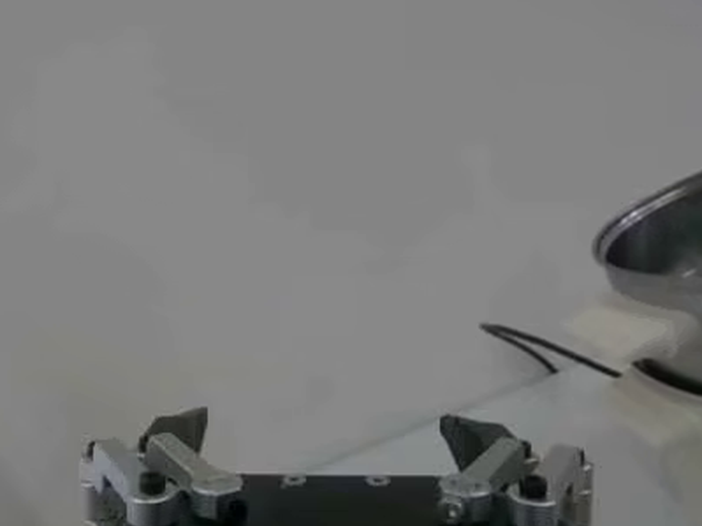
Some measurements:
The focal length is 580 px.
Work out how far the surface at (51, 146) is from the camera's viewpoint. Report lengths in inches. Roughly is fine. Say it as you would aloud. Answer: twenty-two inches
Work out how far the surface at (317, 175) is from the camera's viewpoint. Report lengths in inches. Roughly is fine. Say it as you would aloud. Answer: twenty-four inches
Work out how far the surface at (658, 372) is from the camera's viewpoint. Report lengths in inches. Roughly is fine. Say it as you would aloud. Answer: fourteen inches
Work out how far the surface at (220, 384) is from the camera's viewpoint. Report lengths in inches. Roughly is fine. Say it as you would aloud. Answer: twenty-five inches
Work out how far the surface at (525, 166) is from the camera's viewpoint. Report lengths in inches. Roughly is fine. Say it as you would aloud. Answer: twenty-six inches
